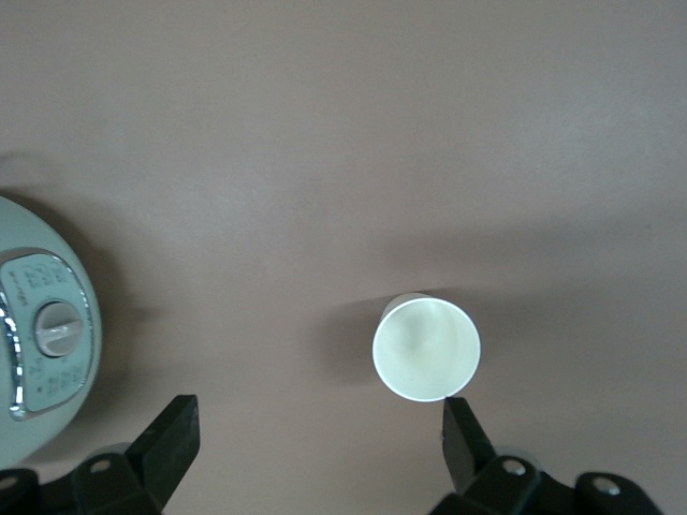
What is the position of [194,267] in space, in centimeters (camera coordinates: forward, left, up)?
(38.1, 14.0, -0.5)

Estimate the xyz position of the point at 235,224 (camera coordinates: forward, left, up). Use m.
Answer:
(0.377, 0.101, 0.034)

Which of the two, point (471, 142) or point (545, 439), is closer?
point (471, 142)

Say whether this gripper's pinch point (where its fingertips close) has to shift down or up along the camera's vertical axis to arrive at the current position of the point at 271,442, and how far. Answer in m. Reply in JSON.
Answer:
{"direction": "down", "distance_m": 0.110}

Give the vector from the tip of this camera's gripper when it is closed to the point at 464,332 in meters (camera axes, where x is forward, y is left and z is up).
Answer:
(0.157, -0.101, 0.008)

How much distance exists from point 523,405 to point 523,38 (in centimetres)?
32.9

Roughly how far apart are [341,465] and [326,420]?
4.7cm

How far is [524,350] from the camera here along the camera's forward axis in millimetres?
382

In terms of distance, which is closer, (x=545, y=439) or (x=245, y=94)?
(x=245, y=94)

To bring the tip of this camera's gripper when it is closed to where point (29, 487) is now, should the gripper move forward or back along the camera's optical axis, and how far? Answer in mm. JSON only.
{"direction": "back", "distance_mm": 65}

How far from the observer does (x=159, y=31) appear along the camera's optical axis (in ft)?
1.187

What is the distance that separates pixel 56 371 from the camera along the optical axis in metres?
0.302

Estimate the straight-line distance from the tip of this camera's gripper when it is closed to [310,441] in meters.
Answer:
0.255

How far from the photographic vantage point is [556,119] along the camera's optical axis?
1.188 ft

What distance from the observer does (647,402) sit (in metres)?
0.384

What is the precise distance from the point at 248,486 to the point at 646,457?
37.9cm

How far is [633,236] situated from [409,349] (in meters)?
0.225

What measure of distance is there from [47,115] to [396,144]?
1.030 ft

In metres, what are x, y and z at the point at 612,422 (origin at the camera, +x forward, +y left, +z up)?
(0.386, -0.249, -0.150)

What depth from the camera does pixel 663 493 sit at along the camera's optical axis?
1.283 feet

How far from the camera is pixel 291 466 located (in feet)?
1.302

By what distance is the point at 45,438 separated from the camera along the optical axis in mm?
334

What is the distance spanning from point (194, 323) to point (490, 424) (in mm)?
292

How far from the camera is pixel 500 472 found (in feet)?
0.342
